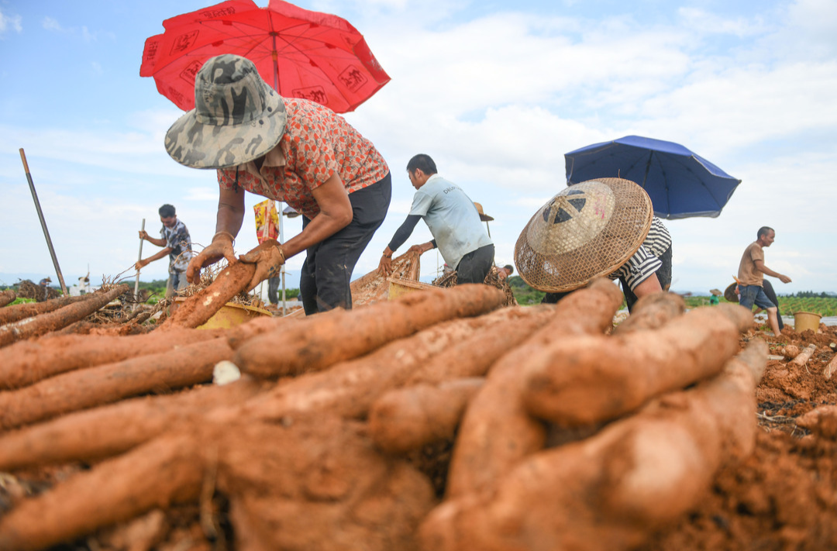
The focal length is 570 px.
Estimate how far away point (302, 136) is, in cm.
142.7
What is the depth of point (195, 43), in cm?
214.4
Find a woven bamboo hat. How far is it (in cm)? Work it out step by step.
Location: (583, 235)
Opposite edges: (520, 274), (647, 194)
Span in pixels = sqrt((647 - 520)**2 + (274 - 194)**2) = 150 px
True span ~ 45.0 cm
Depth = focal length * true span / span in pixels = 570 * 45.0 / 150 = 171.0 cm
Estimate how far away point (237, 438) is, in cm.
70.1
